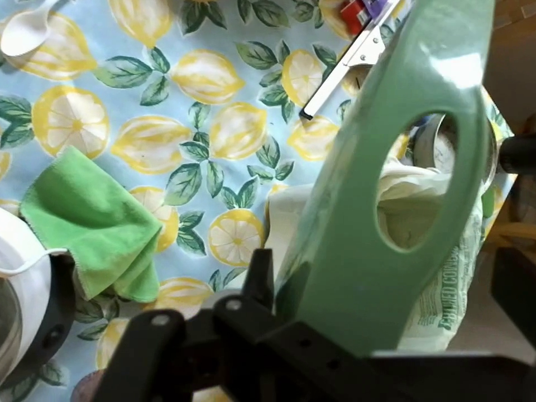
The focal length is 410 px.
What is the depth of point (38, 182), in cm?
40.0
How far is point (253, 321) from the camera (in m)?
0.103
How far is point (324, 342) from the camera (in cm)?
8.9
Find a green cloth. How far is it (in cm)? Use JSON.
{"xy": [87, 224], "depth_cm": 41.8}
